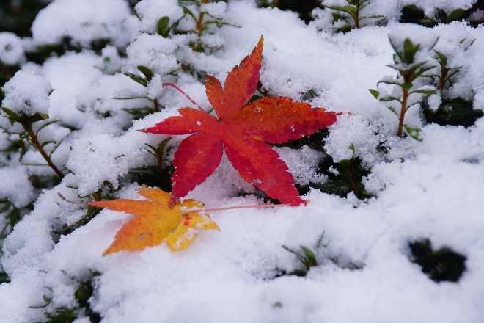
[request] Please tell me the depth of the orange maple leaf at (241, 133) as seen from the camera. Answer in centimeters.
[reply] 17.1 centimetres
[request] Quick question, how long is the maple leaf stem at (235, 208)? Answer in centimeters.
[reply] 3.6 centimetres
